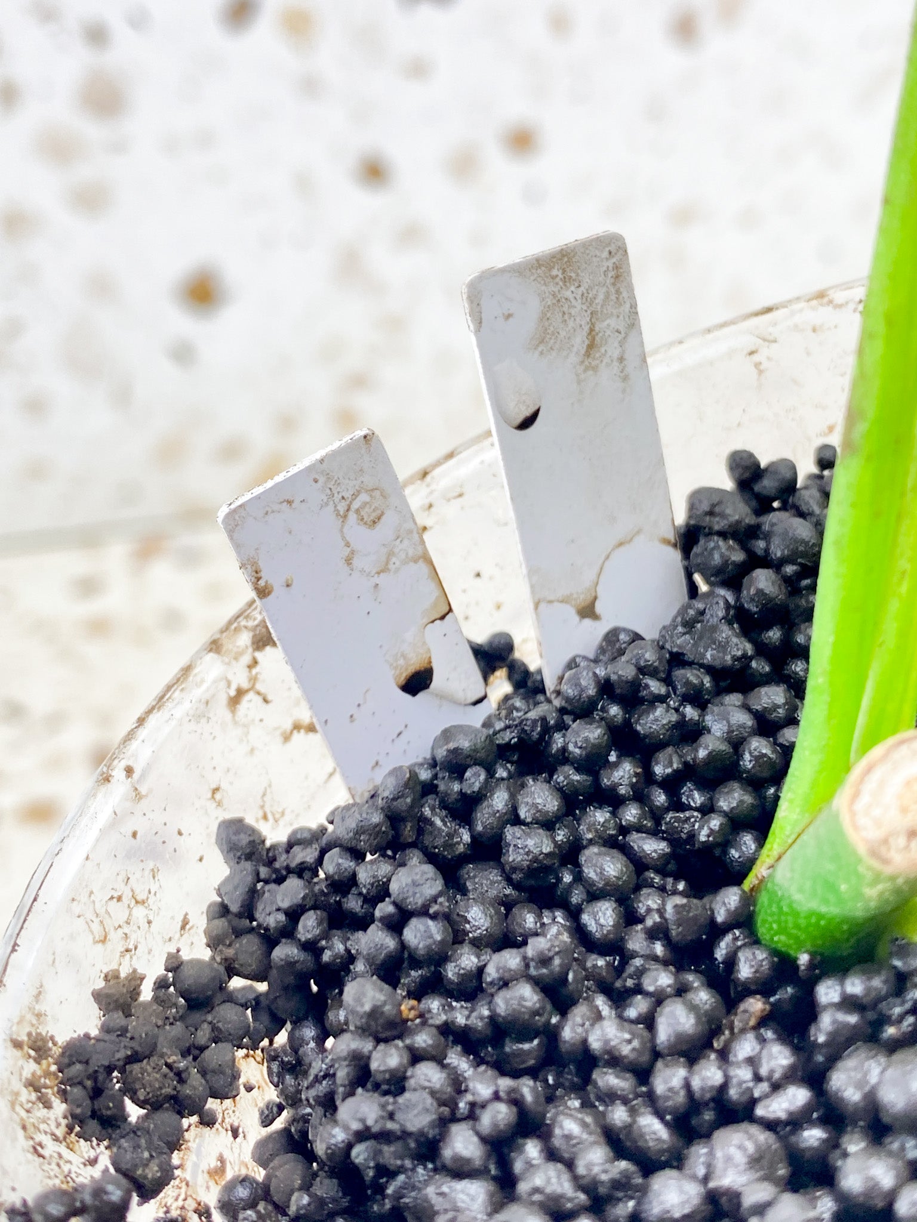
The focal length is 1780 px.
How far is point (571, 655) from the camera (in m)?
0.213
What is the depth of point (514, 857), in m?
0.190
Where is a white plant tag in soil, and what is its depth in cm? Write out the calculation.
Location: (578, 443)
Edge pixels: (549, 252), (593, 648)
Size in the image = √((593 − 549)² + (648 − 252)²) = 398 px
Actual size ≈ 4.6 cm
Depth = focal length × actual size / size in the image = 1780 × 4.6 / 398 = 20.6 cm
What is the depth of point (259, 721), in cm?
21.6
